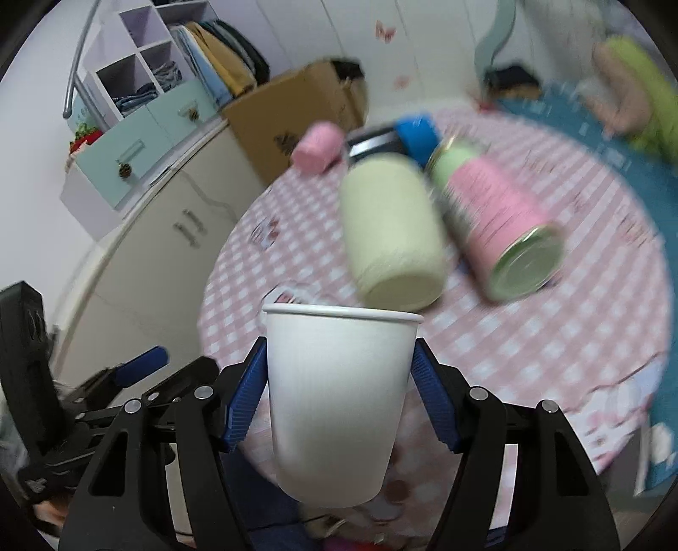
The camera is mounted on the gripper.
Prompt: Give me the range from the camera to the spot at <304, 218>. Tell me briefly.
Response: 13 inches from the camera.

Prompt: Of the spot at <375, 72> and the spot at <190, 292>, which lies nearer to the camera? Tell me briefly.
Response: The spot at <190, 292> is closest.

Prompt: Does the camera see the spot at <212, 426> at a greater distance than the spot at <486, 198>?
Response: no

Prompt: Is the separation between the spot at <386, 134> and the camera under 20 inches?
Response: yes

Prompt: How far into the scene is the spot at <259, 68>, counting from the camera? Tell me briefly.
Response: 44 inches from the camera.

